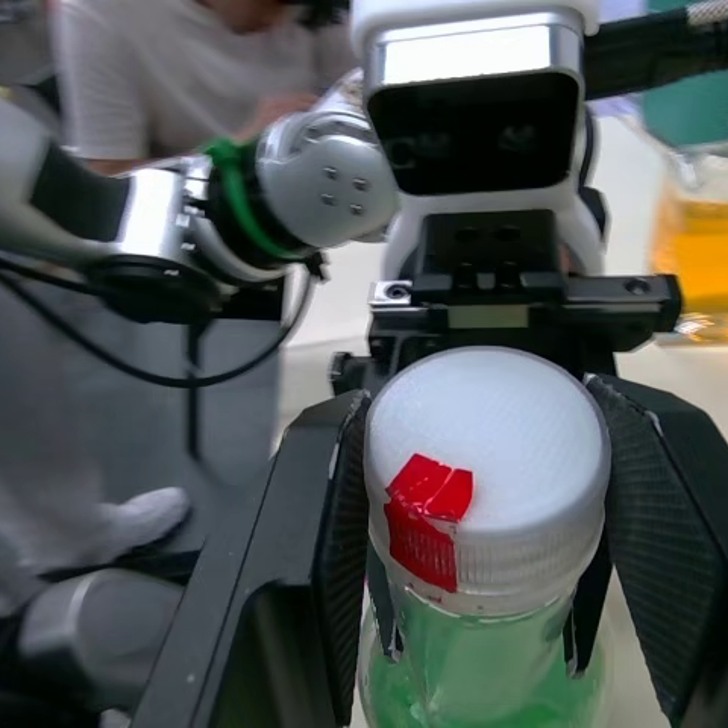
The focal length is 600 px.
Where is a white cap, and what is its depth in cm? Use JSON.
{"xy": [499, 416], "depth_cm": 8.9}
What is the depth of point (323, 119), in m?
0.240
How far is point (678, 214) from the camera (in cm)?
35.2
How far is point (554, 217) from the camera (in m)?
0.147
